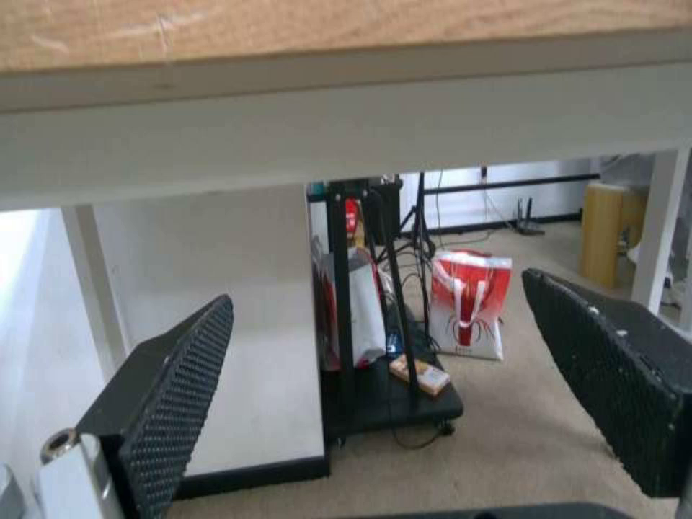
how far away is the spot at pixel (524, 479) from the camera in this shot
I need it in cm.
92 centimeters

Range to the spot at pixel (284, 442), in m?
0.95 meters

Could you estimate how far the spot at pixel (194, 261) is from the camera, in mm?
815 millimeters

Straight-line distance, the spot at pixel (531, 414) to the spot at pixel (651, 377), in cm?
123 centimeters

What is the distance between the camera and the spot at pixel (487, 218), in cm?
311 centimeters

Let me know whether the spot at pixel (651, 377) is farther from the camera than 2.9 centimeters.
yes

